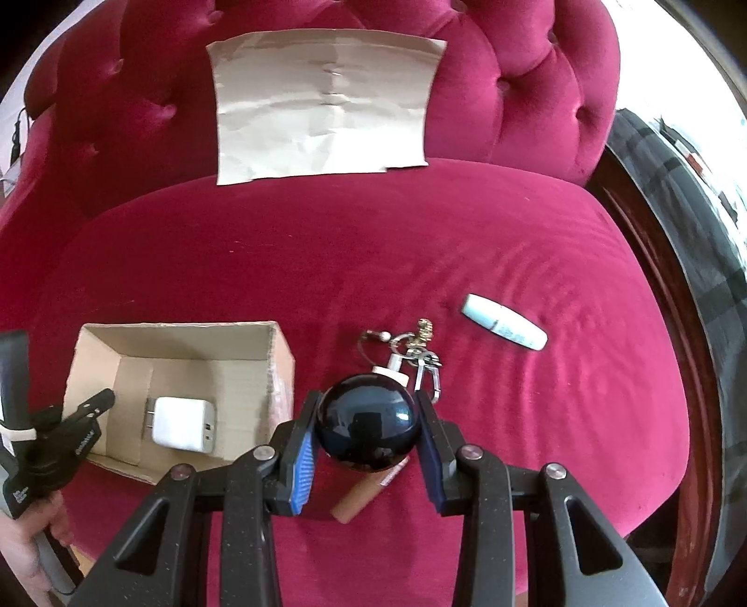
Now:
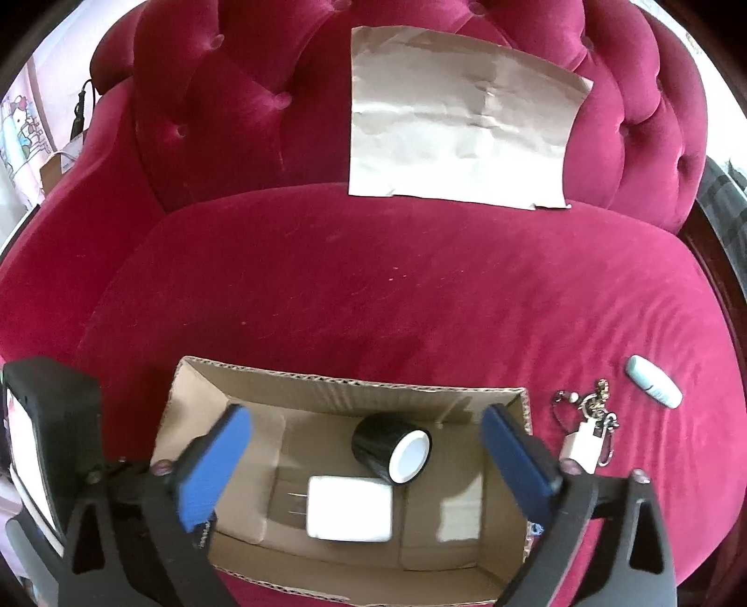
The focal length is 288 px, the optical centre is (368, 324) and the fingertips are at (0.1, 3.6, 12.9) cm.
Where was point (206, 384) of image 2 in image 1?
[100, 344]
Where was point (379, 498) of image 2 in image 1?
[196, 411]
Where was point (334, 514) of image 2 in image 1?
[169, 424]
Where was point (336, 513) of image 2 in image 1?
[170, 424]
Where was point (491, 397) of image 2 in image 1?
[251, 329]
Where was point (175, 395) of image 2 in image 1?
[78, 351]
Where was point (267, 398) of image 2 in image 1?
[140, 351]
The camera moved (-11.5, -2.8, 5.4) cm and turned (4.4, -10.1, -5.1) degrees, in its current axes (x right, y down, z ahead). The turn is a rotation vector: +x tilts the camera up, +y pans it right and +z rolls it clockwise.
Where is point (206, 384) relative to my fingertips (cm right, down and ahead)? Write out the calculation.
Same point in image 1: (100, 344)
Lens distortion: too large to triangulate
Depth by eye ≈ 18.1 cm
Right of the camera ≈ -11.8 cm
Down from the camera ≈ 4.4 cm
From the fingertips = (right, down, depth) − fingertips = (-11.8, 4.4, 18.1) − (0.1, 3.6, 12.9) = (-11.9, 0.8, 5.2) cm
Between the fingers? no
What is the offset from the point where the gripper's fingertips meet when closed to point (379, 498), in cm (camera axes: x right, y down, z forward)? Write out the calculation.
Same point in image 1: (196, 411)
Lens distortion: too large to triangulate
Depth by eye ≈ 14.6 cm
Right of the camera ≈ 0.6 cm
Down from the camera ≈ 10.2 cm
From the fingertips = (right, down, depth) − fingertips = (0.6, 10.2, 14.6) − (0.1, 3.6, 12.9) = (0.5, 6.6, 1.7) cm
Between the fingers? no
